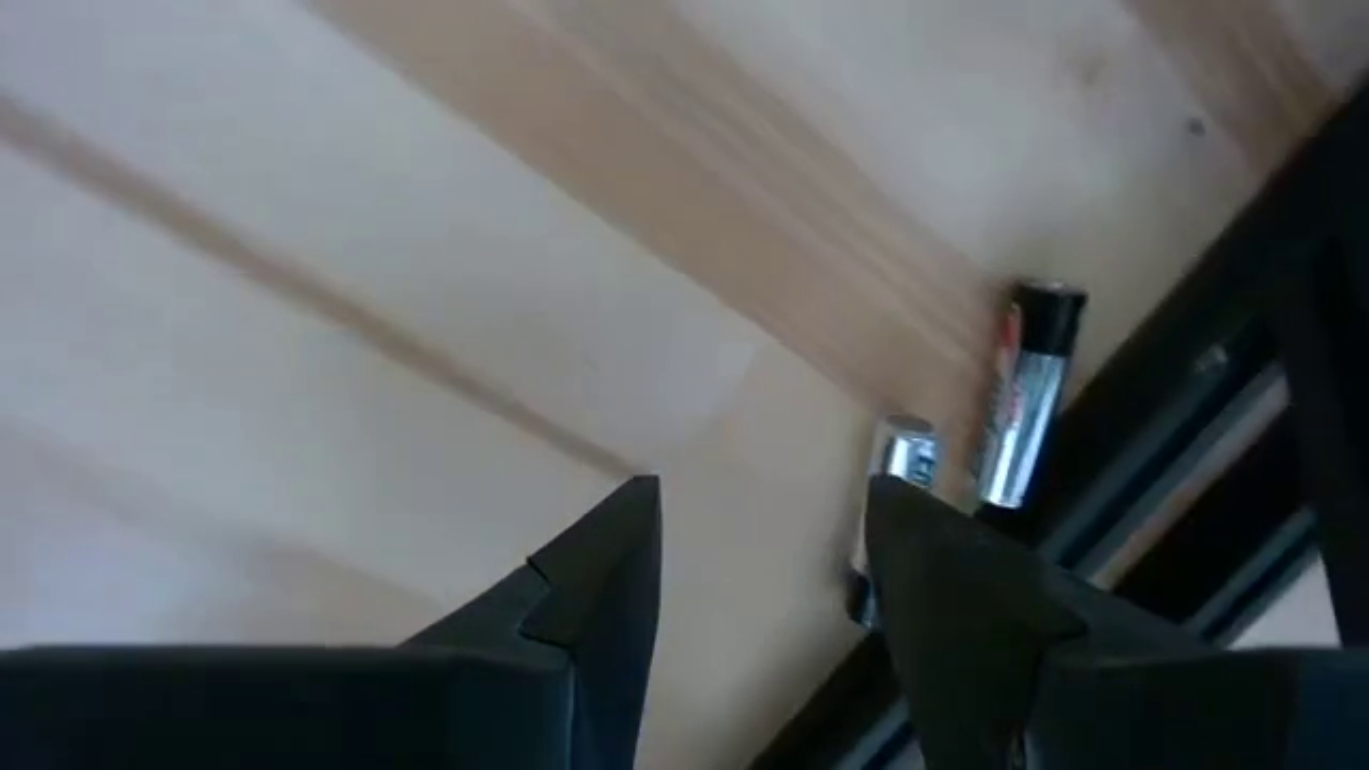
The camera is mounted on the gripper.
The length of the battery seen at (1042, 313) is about 4.9 cm.
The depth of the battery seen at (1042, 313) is 13.9 cm.
